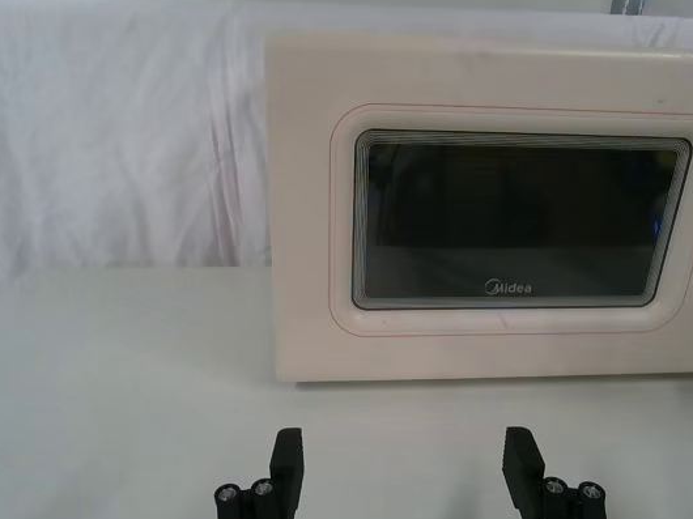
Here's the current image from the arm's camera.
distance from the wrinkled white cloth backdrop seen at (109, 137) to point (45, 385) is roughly 34 cm
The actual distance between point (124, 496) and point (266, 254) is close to 43 cm.
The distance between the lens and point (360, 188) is 33 cm.
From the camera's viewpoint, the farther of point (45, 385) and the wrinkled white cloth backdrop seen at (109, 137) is the wrinkled white cloth backdrop seen at (109, 137).
